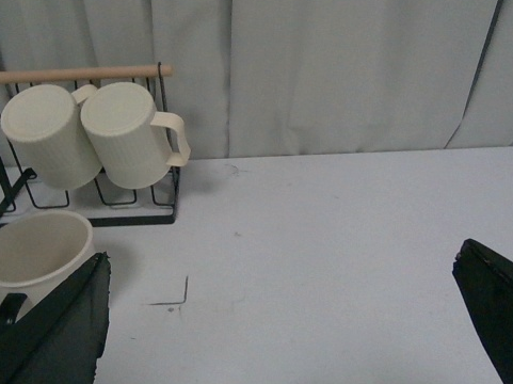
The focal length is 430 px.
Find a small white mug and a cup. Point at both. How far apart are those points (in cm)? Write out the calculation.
Small white mug: pixel (36, 251), depth: about 40.7 cm
Cup: pixel (125, 127), depth: about 41.3 cm
Offset in the image plane: about 14.6 cm
Depth offset = 41.3 - 40.7 = 0.6 cm
Total distance = sqrt(offset in the image plane^2 + depth offset^2) = sqrt(14.6^2 + 0.6^2) = 14.6 cm
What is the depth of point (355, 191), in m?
0.561
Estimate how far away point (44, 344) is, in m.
0.075
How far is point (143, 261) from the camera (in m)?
0.462
